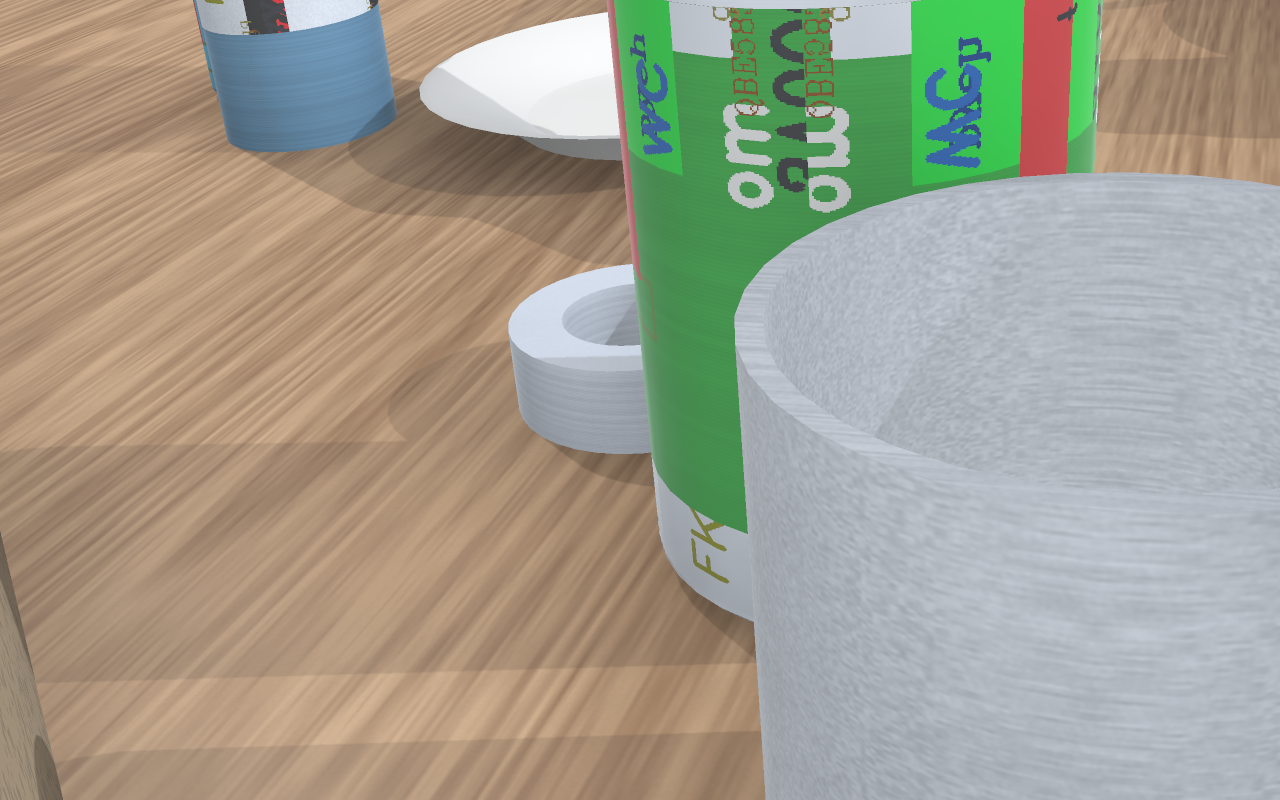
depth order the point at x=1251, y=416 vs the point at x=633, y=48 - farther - The point at x=633, y=48
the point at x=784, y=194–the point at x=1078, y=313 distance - 4.4 cm
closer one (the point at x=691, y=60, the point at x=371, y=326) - The point at x=691, y=60
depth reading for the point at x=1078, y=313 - 19.4 cm
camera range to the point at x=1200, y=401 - 19.4 cm
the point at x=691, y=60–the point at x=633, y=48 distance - 1.4 cm
